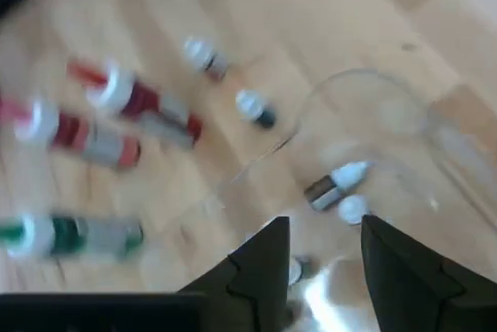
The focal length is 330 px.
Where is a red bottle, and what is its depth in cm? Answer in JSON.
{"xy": [120, 95], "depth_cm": 22.7}
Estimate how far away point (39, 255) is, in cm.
22.4
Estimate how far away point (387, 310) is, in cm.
8.4
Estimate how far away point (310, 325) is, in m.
0.24
